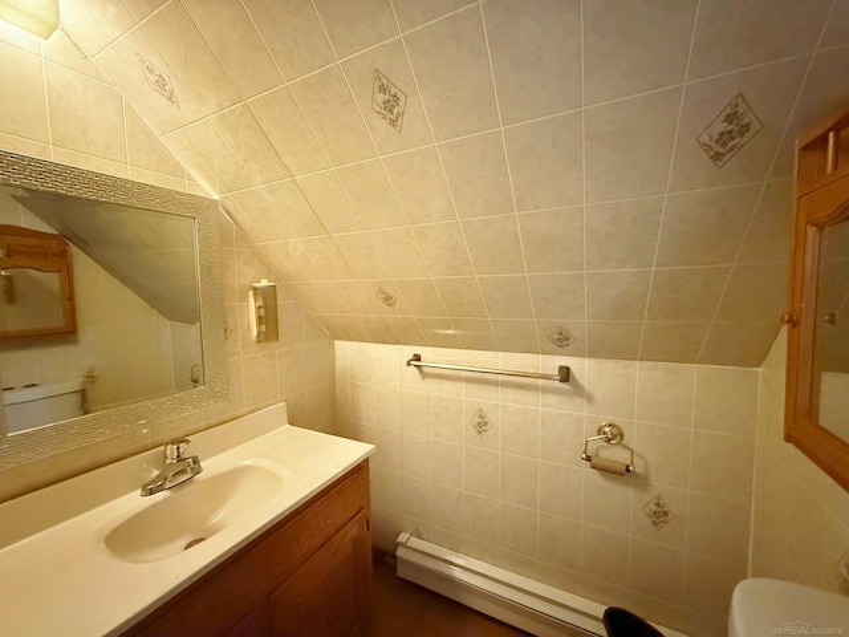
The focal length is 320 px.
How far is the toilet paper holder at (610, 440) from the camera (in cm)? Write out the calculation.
Edges: (581, 453), (634, 453)
Real span ≈ 19.7 cm
Span in pixels = 634 − 581 = 53 px
Depth = focal length × real span ÷ span in pixels = 320 × 19.7 ÷ 53 = 118.9 cm
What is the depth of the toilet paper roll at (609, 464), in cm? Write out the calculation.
Edges: (588, 461), (631, 471)
Real span ≈ 15.9 cm
Span in pixels = √((631 − 588)² + (471 − 461)²) = 44 px
Depth = focal length × real span ÷ span in pixels = 320 × 15.9 ÷ 44 = 115.6 cm
